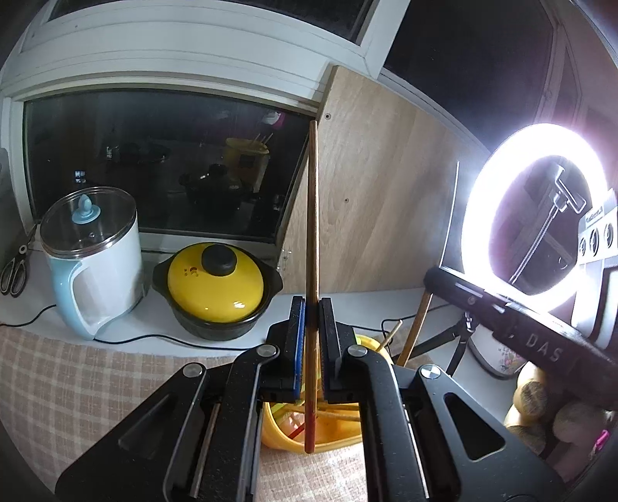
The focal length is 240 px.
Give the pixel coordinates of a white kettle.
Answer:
(93, 263)

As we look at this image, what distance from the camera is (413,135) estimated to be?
37.2 centimetres

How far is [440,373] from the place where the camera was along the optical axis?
0.060 m

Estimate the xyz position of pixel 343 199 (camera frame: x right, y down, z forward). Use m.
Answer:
(0.056, -0.075, 0.395)

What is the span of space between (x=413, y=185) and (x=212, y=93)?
40.2cm

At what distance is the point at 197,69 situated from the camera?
0.750 ft

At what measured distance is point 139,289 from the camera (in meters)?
0.303

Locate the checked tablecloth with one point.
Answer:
(77, 386)

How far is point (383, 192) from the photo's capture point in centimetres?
41.5

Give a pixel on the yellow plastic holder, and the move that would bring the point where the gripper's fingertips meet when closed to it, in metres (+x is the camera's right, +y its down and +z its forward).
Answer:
(335, 430), offset (0.034, 0.217, 0.118)

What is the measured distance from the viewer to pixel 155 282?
27.9cm

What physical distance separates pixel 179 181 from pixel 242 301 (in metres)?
0.259

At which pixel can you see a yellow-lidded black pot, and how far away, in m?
(216,286), 0.291 m

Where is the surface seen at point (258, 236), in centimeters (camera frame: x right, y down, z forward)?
(-11.4, -1.7, 52.2)

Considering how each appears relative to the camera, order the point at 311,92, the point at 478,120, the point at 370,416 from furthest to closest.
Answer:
the point at 478,120, the point at 311,92, the point at 370,416

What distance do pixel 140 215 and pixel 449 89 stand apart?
74.2cm

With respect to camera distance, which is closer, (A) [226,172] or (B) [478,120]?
(A) [226,172]

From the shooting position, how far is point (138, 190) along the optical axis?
1.184 ft

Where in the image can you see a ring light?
(541,216)

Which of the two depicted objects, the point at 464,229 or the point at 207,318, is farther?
the point at 207,318

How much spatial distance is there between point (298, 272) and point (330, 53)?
0.382 meters

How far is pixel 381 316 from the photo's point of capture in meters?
0.500
